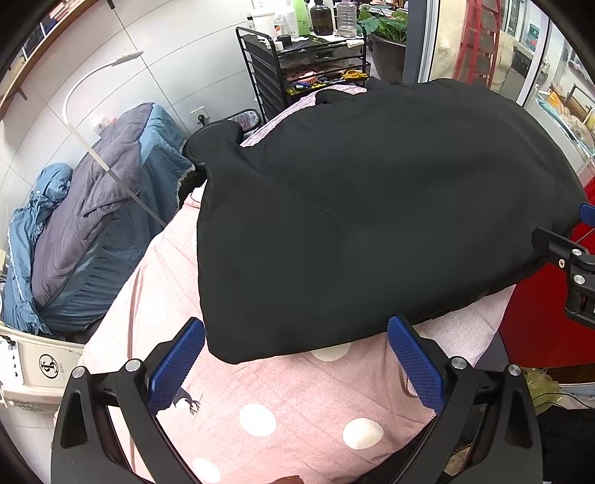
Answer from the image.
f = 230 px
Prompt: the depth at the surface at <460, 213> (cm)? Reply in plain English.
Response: Looks like 16.3 cm.

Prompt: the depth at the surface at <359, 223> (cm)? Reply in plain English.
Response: Looks like 19.8 cm.

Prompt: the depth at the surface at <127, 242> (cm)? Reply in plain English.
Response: Looks like 80.2 cm.

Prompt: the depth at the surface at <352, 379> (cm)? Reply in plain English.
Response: Looks like 32.9 cm.

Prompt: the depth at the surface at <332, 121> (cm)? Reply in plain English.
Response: Looks like 24.8 cm.

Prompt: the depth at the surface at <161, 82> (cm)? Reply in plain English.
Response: Looks like 85.7 cm.

